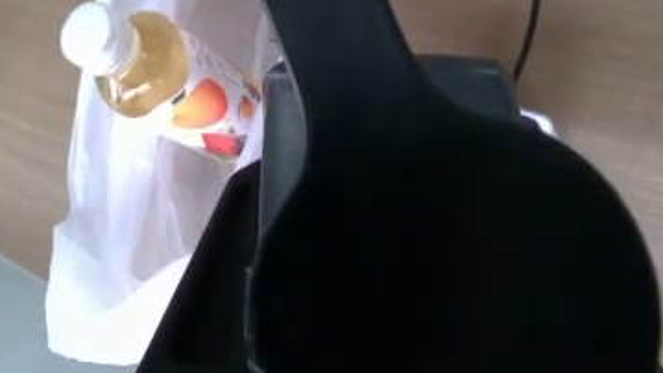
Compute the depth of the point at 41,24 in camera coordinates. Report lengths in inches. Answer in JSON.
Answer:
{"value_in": 24.2}
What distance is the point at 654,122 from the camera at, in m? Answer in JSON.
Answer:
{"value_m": 0.366}
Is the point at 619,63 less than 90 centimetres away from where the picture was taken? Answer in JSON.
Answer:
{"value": true}
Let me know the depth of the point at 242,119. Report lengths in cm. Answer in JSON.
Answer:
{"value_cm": 43.7}
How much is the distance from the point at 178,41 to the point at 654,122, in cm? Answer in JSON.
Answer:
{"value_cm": 29.3}
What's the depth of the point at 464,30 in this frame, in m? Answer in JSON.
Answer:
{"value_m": 0.432}
